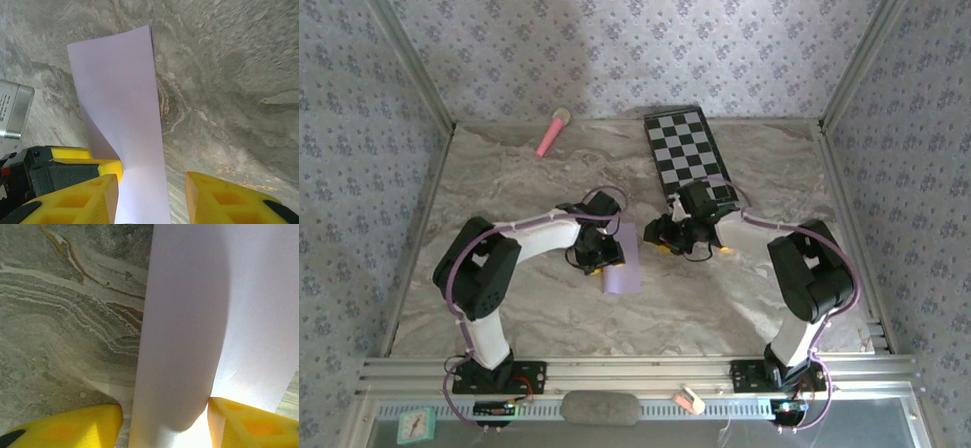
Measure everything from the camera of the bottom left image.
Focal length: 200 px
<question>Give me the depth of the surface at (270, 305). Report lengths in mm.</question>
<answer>81 mm.</answer>
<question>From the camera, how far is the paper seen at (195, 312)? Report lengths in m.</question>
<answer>About 0.074 m from the camera.</answer>
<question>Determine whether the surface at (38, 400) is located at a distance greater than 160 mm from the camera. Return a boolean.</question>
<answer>false</answer>
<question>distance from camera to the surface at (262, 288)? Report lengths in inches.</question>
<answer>Looks like 3.0 in.</answer>
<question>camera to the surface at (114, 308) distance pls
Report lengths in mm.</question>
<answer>Somewhere near 68 mm.</answer>
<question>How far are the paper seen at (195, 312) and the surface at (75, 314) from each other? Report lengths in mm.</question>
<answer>I'd say 41 mm.</answer>
